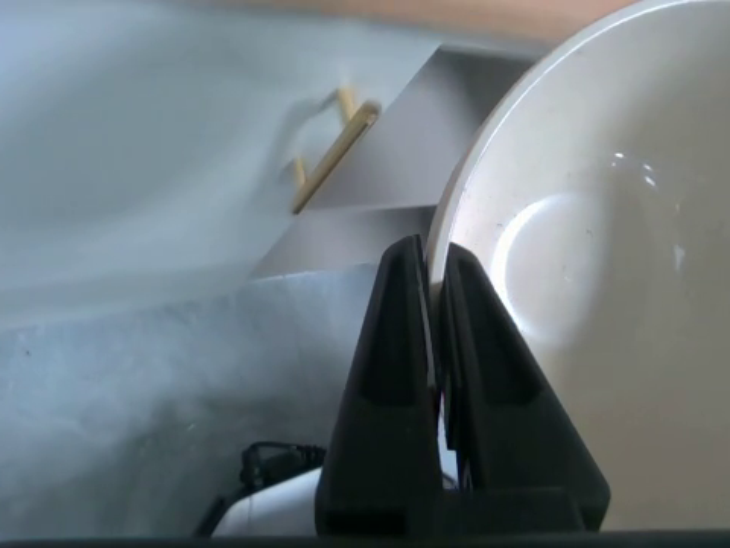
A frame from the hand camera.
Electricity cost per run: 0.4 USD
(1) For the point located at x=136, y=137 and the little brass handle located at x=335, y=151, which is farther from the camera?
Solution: The little brass handle.
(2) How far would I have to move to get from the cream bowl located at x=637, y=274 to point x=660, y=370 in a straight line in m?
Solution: 0.032m.
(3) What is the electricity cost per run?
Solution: 0.4 USD
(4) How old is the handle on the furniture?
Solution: The photo doesn't show how old the handle is, so I can't tell.
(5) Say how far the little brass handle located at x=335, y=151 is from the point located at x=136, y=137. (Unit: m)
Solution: 0.111m.
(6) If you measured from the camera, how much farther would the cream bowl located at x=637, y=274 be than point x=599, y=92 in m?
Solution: 0.030m.
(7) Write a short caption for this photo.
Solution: A black gripper holds the rim of a piece of kitchenware beside some furniture with a metal handle.
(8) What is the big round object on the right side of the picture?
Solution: It is a cream-coloured bowl with a shiny inner surface.
